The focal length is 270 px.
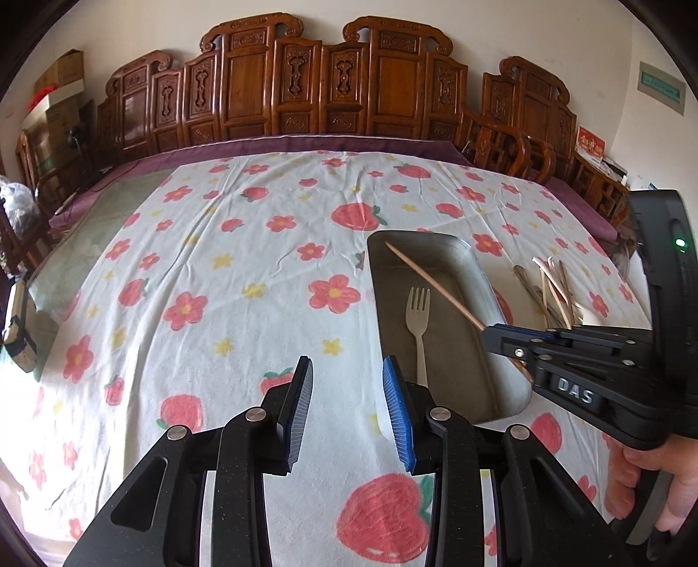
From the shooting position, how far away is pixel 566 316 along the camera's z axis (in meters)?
0.290

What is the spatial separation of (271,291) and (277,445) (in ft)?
0.767

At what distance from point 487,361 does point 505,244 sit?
0.242m

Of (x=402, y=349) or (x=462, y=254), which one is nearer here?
(x=402, y=349)

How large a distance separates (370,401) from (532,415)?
16.9 centimetres

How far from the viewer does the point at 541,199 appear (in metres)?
0.561

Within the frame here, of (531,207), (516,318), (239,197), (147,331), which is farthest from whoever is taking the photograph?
(531,207)

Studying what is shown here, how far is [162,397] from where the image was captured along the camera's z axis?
0.645 ft

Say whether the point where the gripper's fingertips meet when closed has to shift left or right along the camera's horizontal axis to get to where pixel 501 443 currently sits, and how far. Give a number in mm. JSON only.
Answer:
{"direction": "right", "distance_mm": 46}

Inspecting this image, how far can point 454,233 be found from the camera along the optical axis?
0.389 meters

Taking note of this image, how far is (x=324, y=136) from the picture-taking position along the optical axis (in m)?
1.025

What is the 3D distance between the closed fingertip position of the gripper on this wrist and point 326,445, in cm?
10.4

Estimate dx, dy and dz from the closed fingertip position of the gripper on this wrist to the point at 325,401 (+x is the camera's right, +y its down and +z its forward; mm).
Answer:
(-20, 53, 85)

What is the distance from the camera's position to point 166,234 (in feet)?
1.172

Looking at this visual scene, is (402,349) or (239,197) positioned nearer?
(402,349)

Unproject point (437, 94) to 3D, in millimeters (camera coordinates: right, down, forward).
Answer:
(425, -966, 962)

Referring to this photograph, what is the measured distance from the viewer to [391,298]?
0.291 metres

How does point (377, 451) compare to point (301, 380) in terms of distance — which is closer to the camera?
point (301, 380)

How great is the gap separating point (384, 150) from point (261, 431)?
1.070m

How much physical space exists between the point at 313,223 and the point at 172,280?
214 millimetres

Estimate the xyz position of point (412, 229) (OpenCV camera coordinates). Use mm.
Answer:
(95, -101, 385)

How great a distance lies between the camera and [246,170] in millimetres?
510

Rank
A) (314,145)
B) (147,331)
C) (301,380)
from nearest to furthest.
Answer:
(301,380) → (147,331) → (314,145)

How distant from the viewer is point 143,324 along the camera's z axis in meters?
0.246

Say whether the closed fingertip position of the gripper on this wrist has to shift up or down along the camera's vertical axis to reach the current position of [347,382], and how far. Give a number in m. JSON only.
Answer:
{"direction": "down", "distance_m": 0.041}

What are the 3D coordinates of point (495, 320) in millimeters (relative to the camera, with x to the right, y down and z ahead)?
(139, 22, 227)

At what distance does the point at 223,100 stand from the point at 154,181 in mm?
790
